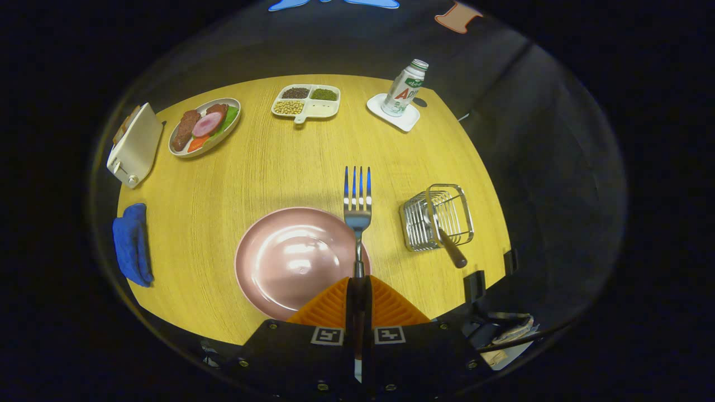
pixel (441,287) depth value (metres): 0.299
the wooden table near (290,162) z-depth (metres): 0.311
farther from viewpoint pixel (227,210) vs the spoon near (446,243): pixel (227,210)
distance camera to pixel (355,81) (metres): 0.490
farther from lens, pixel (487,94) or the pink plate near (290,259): pixel (487,94)
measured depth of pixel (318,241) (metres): 0.267
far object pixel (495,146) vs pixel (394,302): pixel (495,146)
